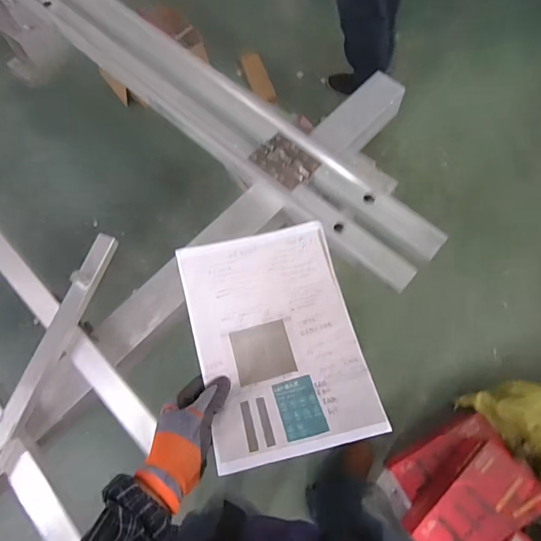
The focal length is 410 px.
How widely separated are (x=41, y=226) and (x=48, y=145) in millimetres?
310

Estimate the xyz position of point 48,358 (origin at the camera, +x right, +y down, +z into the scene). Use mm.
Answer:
(-454, 179, 845)

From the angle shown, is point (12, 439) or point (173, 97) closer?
point (12, 439)

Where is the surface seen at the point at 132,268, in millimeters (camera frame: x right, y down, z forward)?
(-537, -9, 1604)

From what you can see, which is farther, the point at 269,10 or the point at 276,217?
the point at 269,10

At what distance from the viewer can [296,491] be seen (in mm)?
1294

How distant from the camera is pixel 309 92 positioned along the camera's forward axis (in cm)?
182.1

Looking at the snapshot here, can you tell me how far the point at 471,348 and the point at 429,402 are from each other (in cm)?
24.5

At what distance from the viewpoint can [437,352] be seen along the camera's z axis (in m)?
1.383

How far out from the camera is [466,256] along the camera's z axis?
1.557m

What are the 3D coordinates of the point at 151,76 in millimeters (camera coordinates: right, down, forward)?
(-340, -555, 1173)

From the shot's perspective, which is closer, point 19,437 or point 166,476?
point 166,476

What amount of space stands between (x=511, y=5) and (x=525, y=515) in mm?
2157

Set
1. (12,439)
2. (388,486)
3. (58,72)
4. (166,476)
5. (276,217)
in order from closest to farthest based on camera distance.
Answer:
(166,476) → (12,439) → (276,217) → (388,486) → (58,72)

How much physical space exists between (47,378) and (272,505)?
2.672 feet

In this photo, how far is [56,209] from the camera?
1548mm

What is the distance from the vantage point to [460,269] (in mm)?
1557

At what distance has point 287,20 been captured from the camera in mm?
1849

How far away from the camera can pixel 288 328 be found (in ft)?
1.822

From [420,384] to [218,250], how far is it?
1062 millimetres

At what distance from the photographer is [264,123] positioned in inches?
42.37

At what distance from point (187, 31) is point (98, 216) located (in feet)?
2.931

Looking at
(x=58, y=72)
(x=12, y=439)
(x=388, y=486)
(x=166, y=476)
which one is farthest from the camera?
(x=58, y=72)
